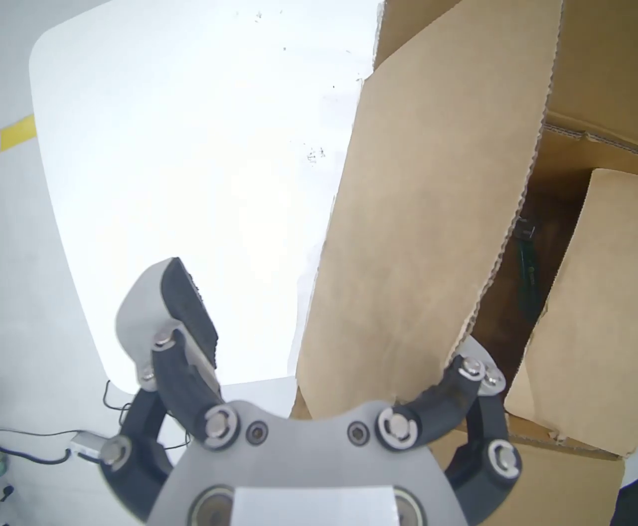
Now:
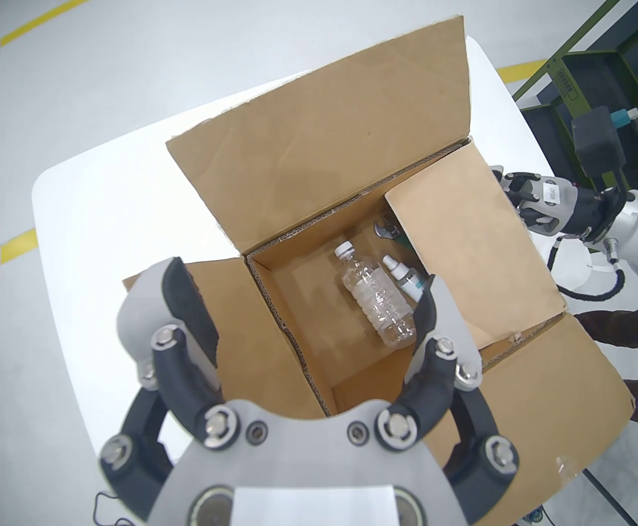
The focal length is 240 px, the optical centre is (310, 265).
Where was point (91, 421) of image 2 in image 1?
[101, 340]
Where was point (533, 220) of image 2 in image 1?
out of view
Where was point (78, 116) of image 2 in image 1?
out of view
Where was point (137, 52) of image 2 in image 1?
out of view
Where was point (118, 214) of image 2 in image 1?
[131, 101]
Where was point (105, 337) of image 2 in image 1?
[116, 257]
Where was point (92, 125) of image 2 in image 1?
out of view
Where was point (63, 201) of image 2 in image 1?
[65, 76]
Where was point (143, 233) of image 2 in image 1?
[163, 133]
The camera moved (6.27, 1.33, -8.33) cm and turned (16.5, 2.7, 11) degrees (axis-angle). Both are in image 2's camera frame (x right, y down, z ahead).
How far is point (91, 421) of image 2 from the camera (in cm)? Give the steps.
Match in image 1: (101, 340)
Lens distortion: too large to triangulate
Depth by eye ≈ 37.9 cm
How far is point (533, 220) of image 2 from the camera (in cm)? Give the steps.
Match in image 1: out of view, so can't triangulate
Depth by eye ≈ 27.8 cm
